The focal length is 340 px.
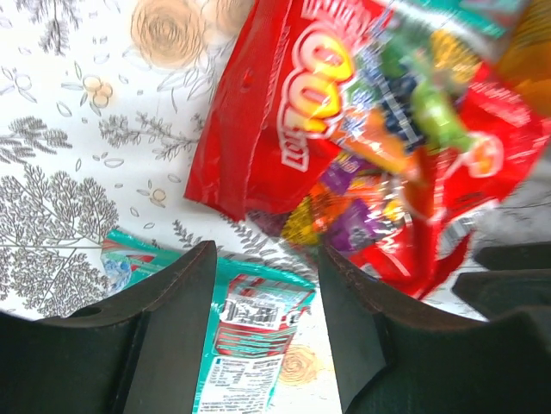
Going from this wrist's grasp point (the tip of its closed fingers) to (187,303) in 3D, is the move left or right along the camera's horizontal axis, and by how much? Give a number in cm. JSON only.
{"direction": "left", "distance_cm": 2.3}

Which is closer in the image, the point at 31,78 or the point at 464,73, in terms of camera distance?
the point at 464,73

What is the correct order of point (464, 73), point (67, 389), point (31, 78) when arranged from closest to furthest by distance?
1. point (67, 389)
2. point (464, 73)
3. point (31, 78)

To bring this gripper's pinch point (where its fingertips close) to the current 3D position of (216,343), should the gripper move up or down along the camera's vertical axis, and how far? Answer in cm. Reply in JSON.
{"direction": "down", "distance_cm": 6.5}

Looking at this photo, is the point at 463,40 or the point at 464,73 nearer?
the point at 464,73

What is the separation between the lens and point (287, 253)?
0.22 metres

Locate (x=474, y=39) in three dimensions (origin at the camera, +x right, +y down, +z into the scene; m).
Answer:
(0.120, -0.099, 0.194)

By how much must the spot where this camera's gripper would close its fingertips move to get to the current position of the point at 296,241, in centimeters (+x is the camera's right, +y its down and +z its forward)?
(1.6, -0.2, 2.7)

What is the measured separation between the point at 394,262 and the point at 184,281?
0.11m

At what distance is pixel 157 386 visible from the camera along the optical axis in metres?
0.08

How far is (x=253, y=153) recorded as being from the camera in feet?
0.47

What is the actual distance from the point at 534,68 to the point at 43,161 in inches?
10.44

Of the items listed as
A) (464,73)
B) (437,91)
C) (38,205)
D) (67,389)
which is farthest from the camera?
(38,205)

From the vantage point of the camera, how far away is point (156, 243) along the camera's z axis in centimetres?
21.7

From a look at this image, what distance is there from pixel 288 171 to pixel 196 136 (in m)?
0.08

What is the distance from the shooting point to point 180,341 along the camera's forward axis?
0.309 ft

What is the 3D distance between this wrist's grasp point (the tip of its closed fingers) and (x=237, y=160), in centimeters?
4.2

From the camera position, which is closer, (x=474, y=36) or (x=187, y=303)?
(x=187, y=303)

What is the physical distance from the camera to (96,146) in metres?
0.20

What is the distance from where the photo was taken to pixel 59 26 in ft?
0.58

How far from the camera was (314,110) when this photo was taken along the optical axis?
13.2 cm

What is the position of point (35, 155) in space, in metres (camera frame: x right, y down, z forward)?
(-0.137, -0.032, 0.196)

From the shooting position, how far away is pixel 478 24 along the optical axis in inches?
7.40

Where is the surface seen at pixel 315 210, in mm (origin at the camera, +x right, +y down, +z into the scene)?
(23, 0, 165)

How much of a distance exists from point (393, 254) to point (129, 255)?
14.7 centimetres

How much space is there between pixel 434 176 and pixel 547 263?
13.1 centimetres

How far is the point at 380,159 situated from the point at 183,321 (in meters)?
0.10
